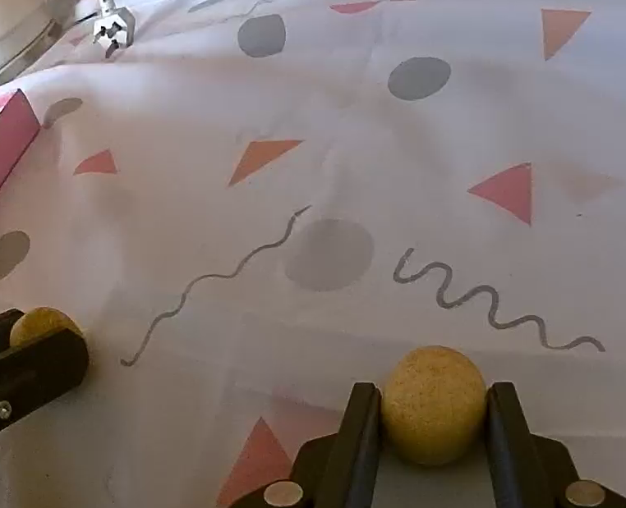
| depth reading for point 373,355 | 13.9 cm |
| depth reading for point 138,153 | 23.2 cm |
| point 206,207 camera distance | 19.7 cm |
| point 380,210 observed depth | 17.7 cm |
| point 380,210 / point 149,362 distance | 9.4 cm |
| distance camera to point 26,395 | 12.3 cm |
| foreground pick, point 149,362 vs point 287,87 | point 149,362 |
